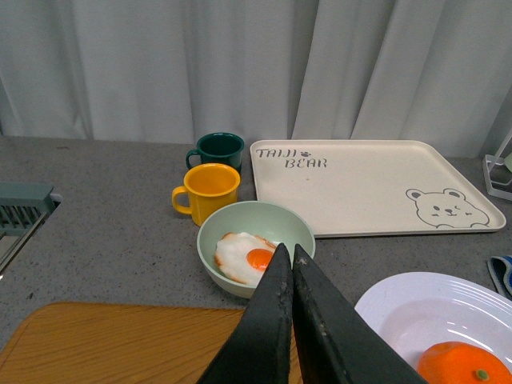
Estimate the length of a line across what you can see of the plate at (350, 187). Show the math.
True span: about 38.4 cm
Edge pixels: (256, 188), (476, 188)
Apparent span = 476 - 256 = 220 px
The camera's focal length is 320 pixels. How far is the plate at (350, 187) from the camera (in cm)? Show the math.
Distance = focal length * true span / apparent span = 320 * 38.4 / 220 = 55.9 cm
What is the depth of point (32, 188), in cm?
50.8
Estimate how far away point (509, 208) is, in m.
0.53
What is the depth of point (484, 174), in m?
0.60
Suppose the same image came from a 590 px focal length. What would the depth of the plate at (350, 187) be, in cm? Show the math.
Distance = focal length * true span / apparent span = 590 * 38.4 / 220 = 103.0 cm
